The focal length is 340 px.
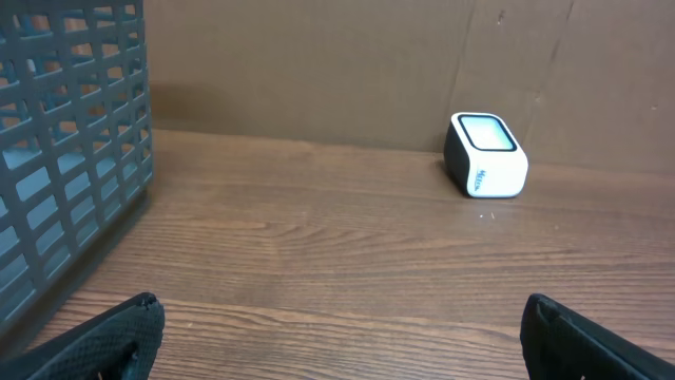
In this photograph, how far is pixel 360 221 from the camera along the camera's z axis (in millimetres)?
418

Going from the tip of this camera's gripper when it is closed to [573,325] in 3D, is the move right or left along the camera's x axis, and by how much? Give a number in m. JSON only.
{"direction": "right", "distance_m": 0.051}

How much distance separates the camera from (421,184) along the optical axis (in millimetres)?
510

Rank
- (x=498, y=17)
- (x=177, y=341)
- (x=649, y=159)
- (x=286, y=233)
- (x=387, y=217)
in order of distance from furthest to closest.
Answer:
(x=649, y=159) → (x=498, y=17) → (x=387, y=217) → (x=286, y=233) → (x=177, y=341)

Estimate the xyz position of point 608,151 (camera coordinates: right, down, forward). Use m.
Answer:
(0.477, -0.070, 0.600)

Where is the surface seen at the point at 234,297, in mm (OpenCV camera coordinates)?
(-93, 94, 304)

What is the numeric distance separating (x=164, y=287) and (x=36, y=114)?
16.7cm

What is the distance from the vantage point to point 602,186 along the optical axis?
0.555 metres

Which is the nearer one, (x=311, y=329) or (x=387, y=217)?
(x=311, y=329)

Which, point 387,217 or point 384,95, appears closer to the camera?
point 387,217

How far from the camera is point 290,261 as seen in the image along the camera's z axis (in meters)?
0.348

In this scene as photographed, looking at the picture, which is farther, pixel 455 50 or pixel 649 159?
pixel 649 159

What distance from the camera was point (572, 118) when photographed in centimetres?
57.5

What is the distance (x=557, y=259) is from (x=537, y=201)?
0.131 metres

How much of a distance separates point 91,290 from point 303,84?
415 mm

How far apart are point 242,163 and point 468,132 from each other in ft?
1.115

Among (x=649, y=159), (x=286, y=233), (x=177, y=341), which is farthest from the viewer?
(x=649, y=159)

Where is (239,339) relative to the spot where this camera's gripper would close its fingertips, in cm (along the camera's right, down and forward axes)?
(-7.7, 8.3, 17.3)

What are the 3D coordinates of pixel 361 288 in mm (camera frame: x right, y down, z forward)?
(21, 92, 325)

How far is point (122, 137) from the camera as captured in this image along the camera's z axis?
1.005ft

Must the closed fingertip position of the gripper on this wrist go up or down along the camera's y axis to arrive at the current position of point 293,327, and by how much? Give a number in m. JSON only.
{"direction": "down", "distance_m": 0.079}

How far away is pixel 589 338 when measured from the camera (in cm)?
6.8

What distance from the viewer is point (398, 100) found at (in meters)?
0.577

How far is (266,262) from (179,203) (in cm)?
15.6

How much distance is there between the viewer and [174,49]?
558mm

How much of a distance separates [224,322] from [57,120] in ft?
0.621

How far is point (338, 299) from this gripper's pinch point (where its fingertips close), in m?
0.225
